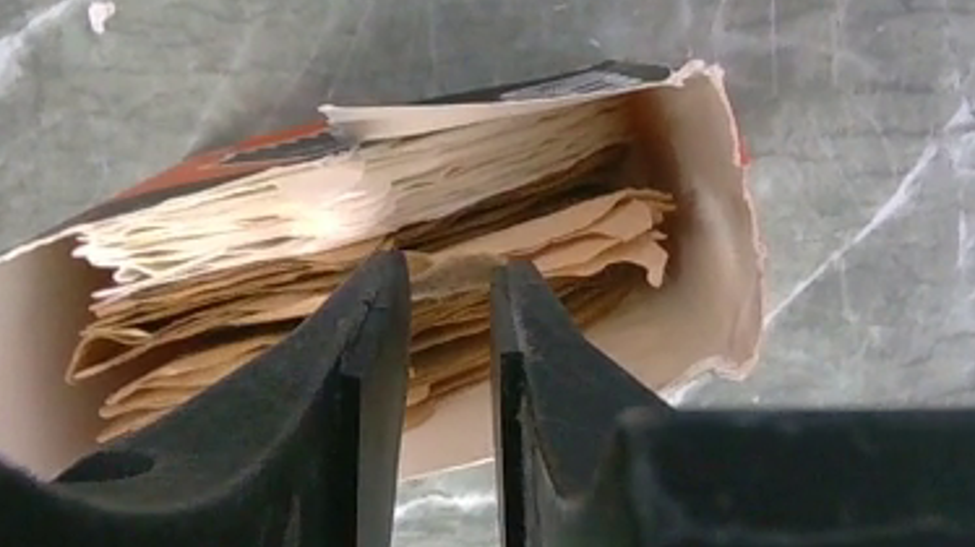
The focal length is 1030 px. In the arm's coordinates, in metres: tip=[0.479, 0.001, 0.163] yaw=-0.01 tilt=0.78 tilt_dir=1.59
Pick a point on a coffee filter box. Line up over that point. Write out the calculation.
Coffee filter box: at (600, 175)
Spot straight below the gripper: (480, 211)
Gap right in the image: about 0.024 m
Gap up in the image: about 0.005 m
Image right, in the arm's axes = (cos(yaw), sin(yaw)) = (cos(-0.01), sin(-0.01)) = (1.000, -0.010)
Image up, in the arm's axes = (-sin(yaw), cos(yaw)) = (0.010, 1.000)
Move = gap right * image right + gap up * image up = 0.024 * (1.000, -0.010) + 0.005 * (0.010, 1.000) = (0.024, 0.005) m
Target = tip + move = (0.479, 0.001) + (0.024, 0.005) = (0.503, 0.006) m
Distance to move = sqrt(0.024^2 + 0.005^2) = 0.025 m
Already lined up (within 0.02 m)? 0.025 >= 0.02, so no
